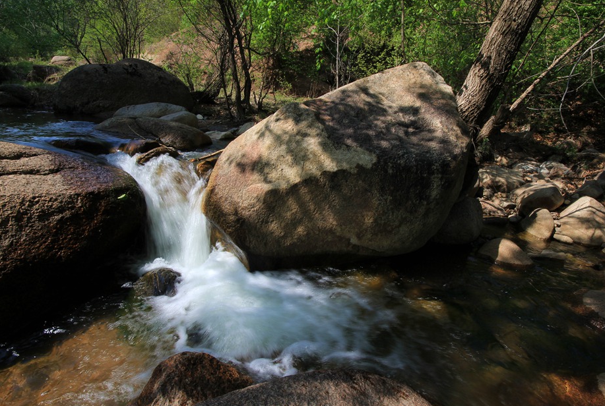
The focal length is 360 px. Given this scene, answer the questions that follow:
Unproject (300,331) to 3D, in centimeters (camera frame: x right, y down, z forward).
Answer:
(-2, 131, 368)

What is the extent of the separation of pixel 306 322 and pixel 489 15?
29.2 ft

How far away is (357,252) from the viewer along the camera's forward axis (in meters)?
4.46

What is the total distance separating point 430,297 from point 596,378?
159 cm

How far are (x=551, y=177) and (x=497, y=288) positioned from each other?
4.96 m

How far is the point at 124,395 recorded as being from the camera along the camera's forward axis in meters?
2.85

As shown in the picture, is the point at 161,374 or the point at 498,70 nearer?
the point at 161,374

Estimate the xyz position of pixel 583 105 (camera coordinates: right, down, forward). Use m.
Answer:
(7.73, -2.70, 9.54)

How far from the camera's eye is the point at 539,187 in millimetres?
6507

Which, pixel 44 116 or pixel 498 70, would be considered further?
pixel 44 116

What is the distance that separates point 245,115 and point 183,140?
5224 millimetres

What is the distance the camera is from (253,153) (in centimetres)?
451

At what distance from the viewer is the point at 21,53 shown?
869 inches

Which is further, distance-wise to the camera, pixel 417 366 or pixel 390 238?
pixel 390 238

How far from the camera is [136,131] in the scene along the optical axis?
8.48m

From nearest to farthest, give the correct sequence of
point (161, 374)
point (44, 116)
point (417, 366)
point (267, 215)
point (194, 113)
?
1. point (161, 374)
2. point (417, 366)
3. point (267, 215)
4. point (44, 116)
5. point (194, 113)

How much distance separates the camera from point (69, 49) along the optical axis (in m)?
21.5

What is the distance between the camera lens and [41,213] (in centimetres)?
379

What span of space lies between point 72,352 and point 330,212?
2832mm

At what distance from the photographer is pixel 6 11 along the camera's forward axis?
2077cm

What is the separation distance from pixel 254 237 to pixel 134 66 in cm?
1112

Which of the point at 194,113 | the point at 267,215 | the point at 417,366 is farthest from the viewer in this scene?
the point at 194,113

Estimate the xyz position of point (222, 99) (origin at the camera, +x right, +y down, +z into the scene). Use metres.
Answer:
(-3.49, -4.50, 15.66)
